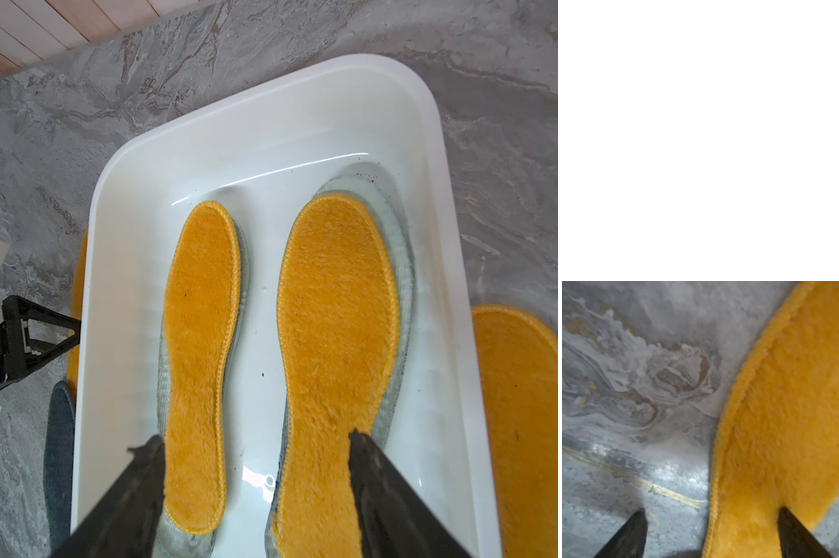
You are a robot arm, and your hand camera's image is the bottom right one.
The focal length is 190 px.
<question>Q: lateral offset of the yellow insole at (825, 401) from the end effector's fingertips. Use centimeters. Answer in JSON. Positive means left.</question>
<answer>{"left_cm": -4.8}</answer>
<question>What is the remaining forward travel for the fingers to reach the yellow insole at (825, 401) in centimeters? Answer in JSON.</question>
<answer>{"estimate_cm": 1.0}</answer>
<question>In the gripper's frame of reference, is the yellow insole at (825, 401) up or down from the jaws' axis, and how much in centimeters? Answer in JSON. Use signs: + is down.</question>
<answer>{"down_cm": -5.7}</answer>
